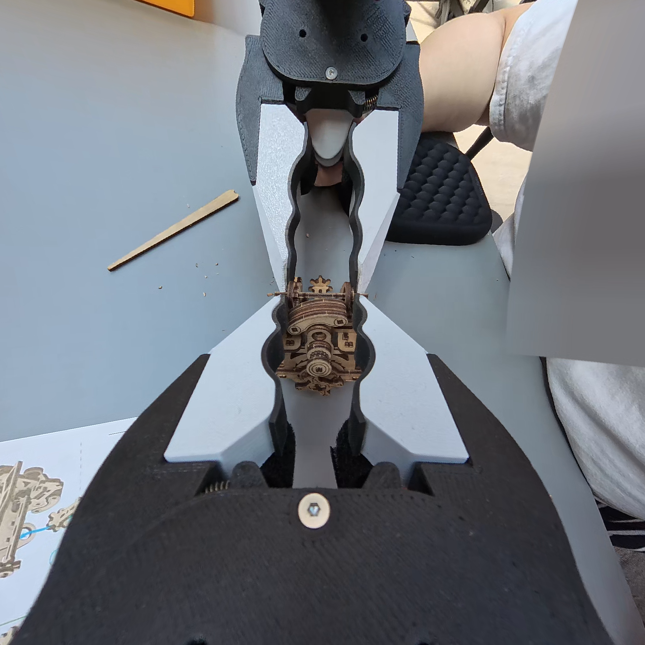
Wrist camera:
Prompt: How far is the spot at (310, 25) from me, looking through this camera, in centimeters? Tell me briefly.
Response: Maybe 13.3 cm.

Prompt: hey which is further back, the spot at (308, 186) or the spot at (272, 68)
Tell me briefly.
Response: The spot at (308, 186) is farther.

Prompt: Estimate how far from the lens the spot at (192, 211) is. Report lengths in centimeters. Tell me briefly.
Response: Roughly 19.8 cm.

